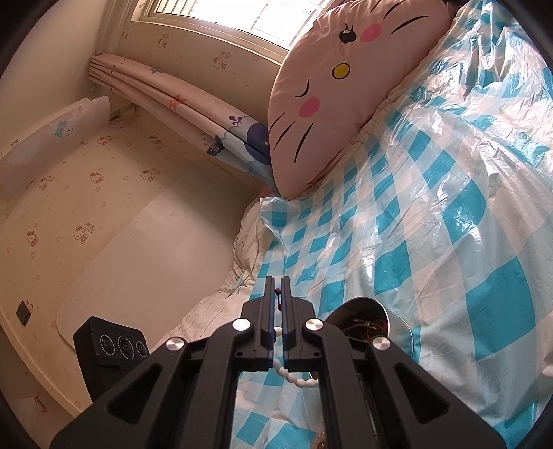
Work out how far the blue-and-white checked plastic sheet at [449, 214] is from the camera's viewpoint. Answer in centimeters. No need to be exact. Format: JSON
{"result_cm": 17}
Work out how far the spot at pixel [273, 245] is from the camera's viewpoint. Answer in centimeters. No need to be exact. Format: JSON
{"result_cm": 71}
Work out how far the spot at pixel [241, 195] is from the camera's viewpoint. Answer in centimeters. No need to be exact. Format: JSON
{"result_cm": 130}
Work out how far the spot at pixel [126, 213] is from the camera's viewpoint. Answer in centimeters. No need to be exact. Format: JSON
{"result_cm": 87}
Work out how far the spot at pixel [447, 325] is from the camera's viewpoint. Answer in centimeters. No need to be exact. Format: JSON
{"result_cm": 12}
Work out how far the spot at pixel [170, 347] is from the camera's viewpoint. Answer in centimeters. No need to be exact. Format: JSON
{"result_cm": 6}
